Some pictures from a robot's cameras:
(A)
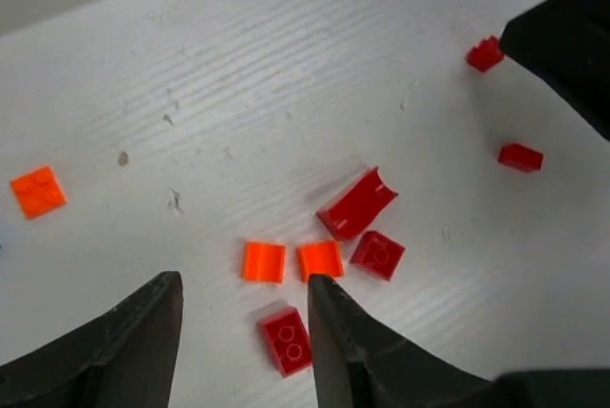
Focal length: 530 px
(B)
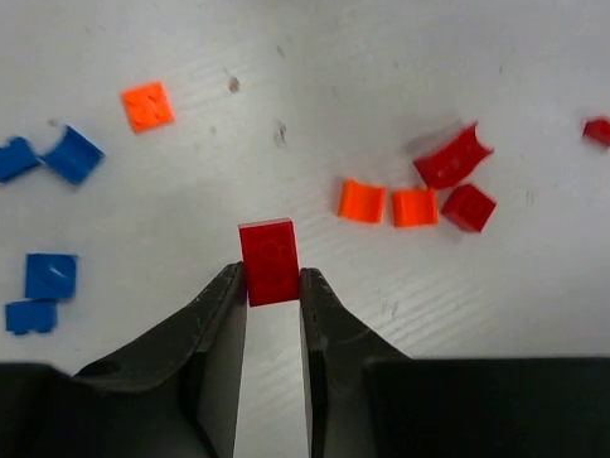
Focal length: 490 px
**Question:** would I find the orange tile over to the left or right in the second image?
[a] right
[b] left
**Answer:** [b]

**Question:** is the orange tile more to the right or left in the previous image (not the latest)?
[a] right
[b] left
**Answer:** [b]

